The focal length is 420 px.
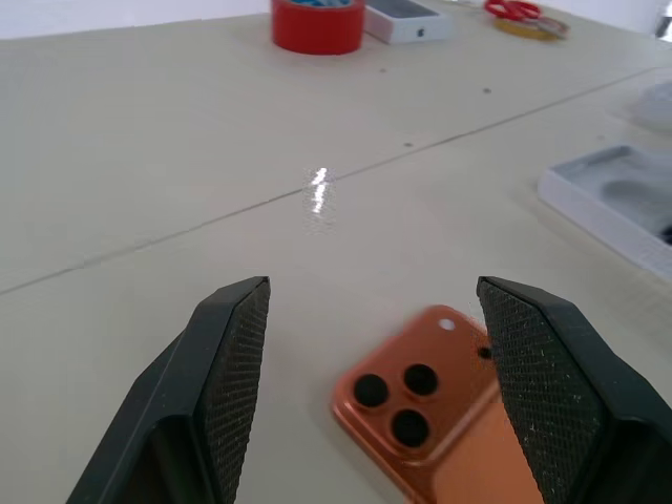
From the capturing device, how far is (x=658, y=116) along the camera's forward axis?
39.9 centimetres

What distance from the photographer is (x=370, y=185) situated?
28.3 centimetres

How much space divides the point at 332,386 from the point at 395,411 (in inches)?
1.20

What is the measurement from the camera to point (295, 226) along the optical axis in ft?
0.806

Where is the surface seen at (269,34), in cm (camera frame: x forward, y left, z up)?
(52.0, 8.5, 27.5)

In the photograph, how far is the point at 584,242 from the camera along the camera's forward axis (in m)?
0.252

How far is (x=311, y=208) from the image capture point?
0.260 meters

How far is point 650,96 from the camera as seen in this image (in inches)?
16.78

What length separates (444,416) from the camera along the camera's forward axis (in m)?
0.151

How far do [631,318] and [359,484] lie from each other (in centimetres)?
16.3

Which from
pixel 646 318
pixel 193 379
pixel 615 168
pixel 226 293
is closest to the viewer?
pixel 193 379

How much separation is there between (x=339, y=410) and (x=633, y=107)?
45.2cm

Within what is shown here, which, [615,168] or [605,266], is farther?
[615,168]

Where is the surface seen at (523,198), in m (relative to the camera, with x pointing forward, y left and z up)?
(0.282, -0.128, 0.036)

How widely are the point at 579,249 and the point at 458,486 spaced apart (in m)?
0.173

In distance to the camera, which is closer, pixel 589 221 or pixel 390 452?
pixel 390 452

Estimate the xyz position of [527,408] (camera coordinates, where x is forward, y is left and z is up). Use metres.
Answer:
(0.078, -0.036, -0.030)

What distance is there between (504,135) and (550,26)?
0.387 metres

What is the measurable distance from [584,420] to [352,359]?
124mm

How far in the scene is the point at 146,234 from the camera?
0.231 meters

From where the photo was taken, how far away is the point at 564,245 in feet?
0.814

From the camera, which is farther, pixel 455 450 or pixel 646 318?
pixel 646 318

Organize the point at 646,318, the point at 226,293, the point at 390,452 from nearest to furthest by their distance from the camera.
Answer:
the point at 226,293 → the point at 390,452 → the point at 646,318
